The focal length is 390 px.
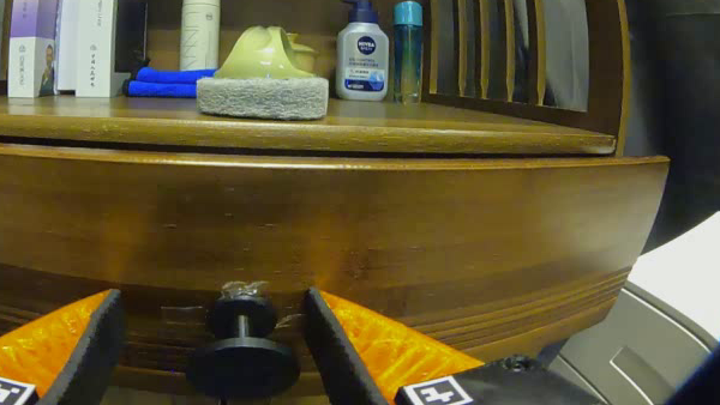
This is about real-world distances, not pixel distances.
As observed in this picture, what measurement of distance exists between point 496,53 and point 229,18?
34.4 centimetres

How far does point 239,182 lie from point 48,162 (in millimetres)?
74

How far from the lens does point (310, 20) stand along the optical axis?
482 mm

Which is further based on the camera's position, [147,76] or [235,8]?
[235,8]

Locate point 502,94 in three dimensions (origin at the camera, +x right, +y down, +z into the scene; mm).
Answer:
(161, -121, 392)

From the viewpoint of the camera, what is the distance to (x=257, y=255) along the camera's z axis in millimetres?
147

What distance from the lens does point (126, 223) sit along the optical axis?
0.127m

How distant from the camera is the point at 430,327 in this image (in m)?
0.187

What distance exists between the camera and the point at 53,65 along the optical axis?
10.27 inches

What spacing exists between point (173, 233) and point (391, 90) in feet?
1.329

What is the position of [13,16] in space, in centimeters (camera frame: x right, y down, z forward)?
(-28.5, -18.1, 20.0)

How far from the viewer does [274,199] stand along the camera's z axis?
14.1cm

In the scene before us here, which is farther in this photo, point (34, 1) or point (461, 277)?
point (34, 1)

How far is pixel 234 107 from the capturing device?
0.600ft

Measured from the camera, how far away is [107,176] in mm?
120

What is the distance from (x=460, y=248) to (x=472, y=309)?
45 millimetres

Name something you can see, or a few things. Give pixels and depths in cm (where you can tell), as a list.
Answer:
- grey sponge (263, 95): 18.3 cm
- knob (241, 349)
- blue cloth (165, 77): 30.7 cm
- countertop (467, 130)
- pump bottle (201, 13): 34.3 cm
- drawer (233, 223): 13.9 cm

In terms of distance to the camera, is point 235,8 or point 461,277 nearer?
point 461,277
